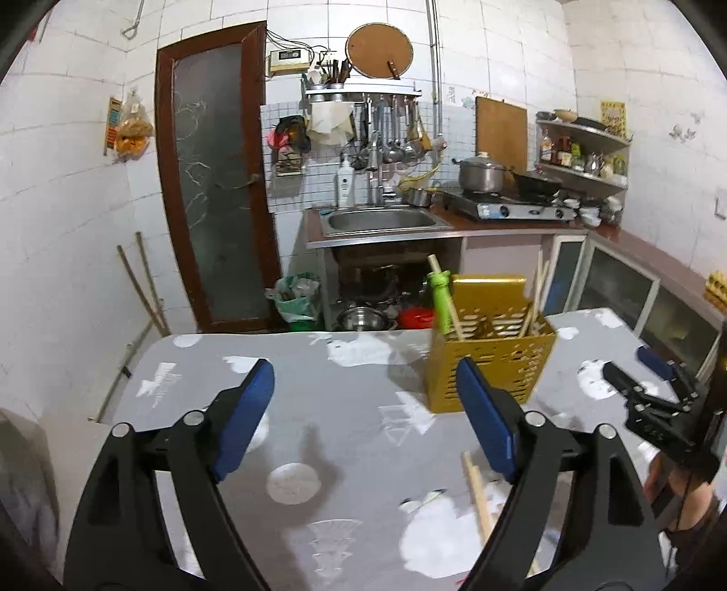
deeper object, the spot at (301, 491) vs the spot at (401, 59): the spot at (401, 59)
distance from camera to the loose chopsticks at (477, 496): 228 mm
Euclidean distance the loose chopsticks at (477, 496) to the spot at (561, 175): 2164 mm
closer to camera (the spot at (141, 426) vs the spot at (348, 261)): the spot at (141, 426)
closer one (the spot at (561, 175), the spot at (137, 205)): the spot at (137, 205)
